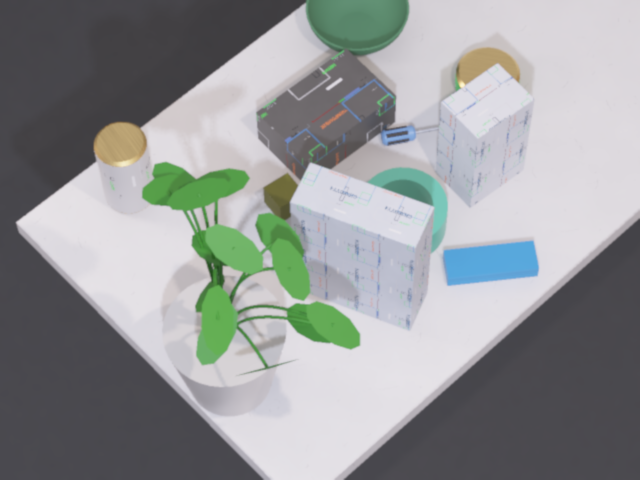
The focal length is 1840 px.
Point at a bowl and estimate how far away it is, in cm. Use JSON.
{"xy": [357, 23], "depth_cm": 251.0}
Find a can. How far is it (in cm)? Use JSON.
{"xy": [123, 166], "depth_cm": 226.7}
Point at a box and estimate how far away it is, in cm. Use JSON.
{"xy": [483, 135], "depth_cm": 222.8}
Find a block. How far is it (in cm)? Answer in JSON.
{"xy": [280, 195], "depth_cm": 233.6}
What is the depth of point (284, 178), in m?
2.349
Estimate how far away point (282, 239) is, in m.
1.989
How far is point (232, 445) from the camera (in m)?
2.230
